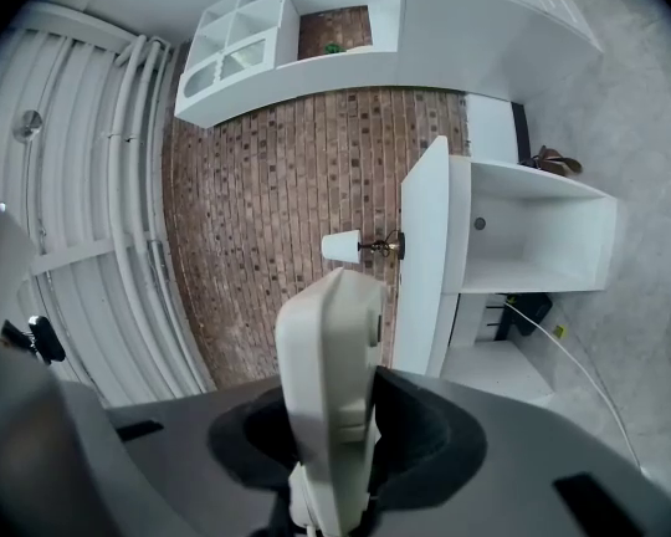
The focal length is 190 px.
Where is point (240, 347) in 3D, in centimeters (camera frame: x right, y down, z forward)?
(-77.9, 63.0, 137.5)

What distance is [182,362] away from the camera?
1.277 metres

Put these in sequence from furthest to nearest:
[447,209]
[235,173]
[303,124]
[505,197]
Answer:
[235,173] > [303,124] > [505,197] > [447,209]

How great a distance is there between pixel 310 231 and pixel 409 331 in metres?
0.712

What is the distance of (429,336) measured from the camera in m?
0.423

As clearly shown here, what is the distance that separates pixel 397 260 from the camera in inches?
37.80

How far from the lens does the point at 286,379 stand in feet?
0.209

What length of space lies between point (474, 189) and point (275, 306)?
1.241 meters

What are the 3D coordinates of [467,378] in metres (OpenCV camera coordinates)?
(0.593, 0.492, 0.652)

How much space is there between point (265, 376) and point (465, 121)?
2.205 m

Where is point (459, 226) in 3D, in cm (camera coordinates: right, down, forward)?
(27.4, -9.6, 36.7)

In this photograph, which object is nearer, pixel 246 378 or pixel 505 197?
pixel 505 197

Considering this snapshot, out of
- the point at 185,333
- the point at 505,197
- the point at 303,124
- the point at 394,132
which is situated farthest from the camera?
the point at 185,333

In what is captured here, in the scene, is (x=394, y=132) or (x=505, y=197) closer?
(x=505, y=197)

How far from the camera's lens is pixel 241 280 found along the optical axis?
1.203 m

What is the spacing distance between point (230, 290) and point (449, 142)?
1.607 m

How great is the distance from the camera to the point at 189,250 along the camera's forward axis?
125.3 centimetres

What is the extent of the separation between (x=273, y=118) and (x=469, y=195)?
1111 millimetres

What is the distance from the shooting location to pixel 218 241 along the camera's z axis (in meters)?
1.175

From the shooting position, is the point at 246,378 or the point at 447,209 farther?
the point at 246,378

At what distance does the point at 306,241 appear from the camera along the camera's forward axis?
41.20 inches

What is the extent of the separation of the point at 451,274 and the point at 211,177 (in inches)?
56.17

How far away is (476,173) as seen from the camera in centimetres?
39.5
